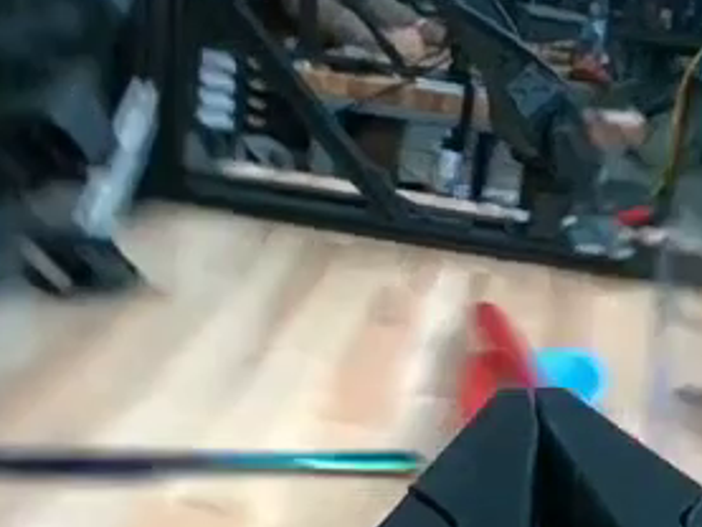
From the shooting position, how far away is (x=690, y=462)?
450mm

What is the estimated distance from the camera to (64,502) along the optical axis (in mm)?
384

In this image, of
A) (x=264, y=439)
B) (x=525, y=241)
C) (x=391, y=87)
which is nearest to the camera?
(x=264, y=439)

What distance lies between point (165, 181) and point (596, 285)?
0.409 meters

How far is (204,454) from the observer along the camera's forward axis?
1.399 ft

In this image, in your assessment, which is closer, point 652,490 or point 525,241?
point 652,490

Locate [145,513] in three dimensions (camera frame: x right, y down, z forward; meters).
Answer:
(-0.090, 0.112, 0.381)

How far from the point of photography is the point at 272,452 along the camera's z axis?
1.417 feet

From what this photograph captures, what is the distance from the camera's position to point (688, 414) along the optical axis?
50.4 centimetres

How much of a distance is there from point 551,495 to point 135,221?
2.267 feet

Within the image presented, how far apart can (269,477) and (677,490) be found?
35.7cm

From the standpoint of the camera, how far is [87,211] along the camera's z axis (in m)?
0.563

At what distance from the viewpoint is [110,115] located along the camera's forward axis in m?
0.554

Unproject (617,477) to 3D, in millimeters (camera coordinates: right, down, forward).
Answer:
(25, 20, 74)

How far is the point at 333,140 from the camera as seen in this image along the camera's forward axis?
30.83 inches

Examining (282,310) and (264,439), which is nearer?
(264,439)

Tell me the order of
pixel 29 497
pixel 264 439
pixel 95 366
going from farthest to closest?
pixel 95 366 → pixel 264 439 → pixel 29 497

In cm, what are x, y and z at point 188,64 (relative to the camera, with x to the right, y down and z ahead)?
(-14.3, -17.9, 78.4)

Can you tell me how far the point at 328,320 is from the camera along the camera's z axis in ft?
1.944

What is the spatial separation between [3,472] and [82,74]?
0.823 ft

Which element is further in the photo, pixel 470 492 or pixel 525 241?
pixel 525 241

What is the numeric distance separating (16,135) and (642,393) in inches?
16.64

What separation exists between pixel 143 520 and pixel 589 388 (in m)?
0.256
